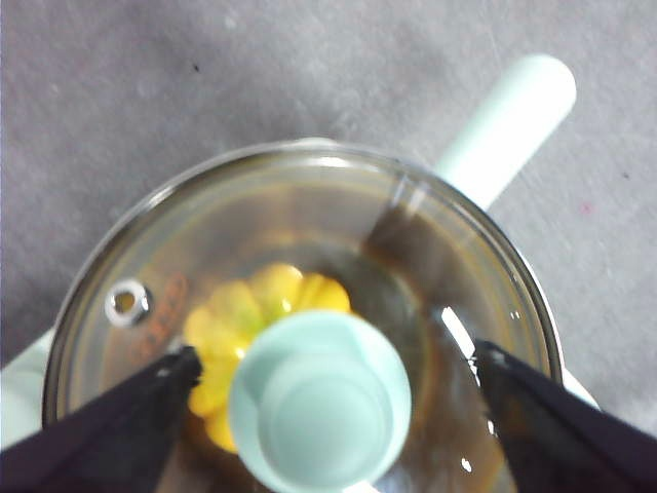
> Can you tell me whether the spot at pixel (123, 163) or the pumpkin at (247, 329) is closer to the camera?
The pumpkin at (247, 329)
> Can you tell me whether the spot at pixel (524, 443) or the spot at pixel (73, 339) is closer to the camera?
The spot at pixel (524, 443)
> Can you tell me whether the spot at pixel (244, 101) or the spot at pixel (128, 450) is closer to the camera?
The spot at pixel (128, 450)
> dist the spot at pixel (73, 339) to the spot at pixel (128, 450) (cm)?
6.4 centimeters
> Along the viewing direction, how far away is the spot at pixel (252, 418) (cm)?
11.8 centimeters
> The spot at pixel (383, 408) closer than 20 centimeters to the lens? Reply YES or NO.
YES
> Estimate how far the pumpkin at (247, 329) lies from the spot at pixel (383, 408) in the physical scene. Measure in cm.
6.0 centimeters
